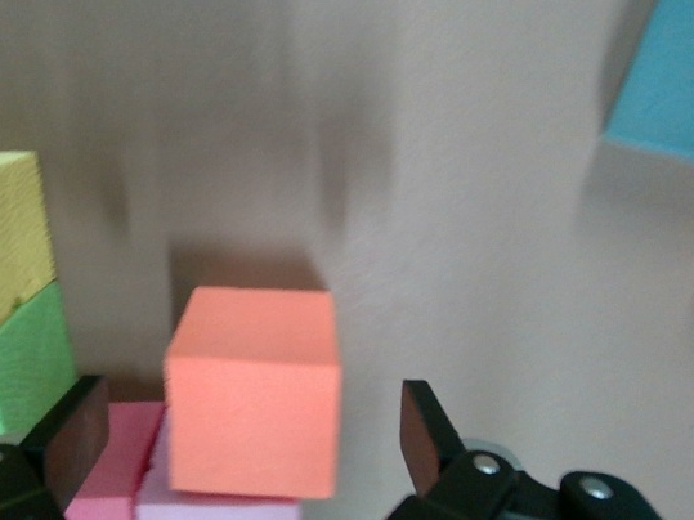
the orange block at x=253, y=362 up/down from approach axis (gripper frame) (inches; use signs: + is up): 0.6
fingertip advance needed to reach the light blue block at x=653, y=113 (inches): 1.1
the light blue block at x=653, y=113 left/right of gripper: right
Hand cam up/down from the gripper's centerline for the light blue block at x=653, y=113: up
